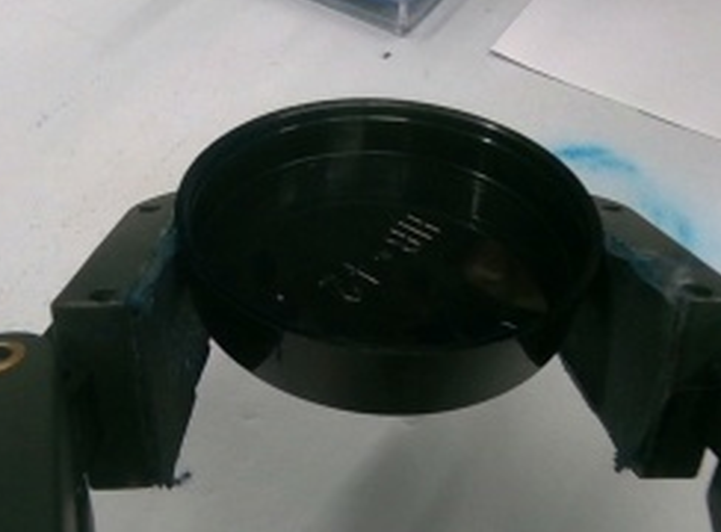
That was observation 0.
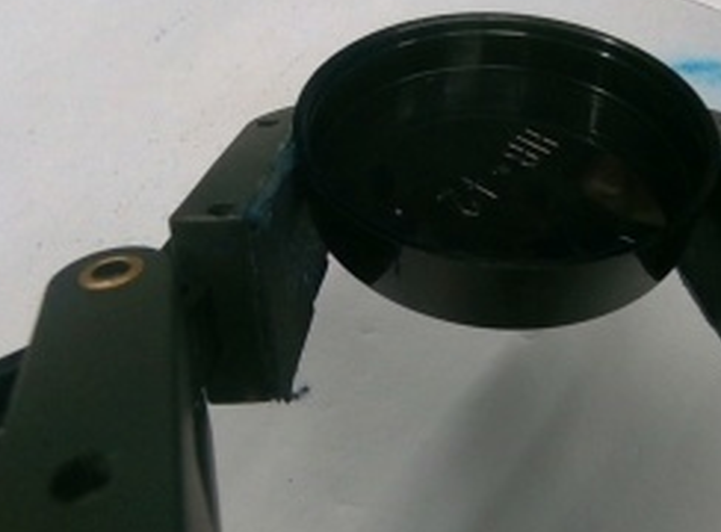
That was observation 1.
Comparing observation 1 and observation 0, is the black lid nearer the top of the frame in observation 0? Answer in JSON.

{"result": "no"}

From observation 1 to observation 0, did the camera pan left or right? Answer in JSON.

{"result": "right"}

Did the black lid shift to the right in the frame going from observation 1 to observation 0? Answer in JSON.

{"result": "no"}

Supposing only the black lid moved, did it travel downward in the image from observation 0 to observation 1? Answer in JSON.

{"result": "no"}

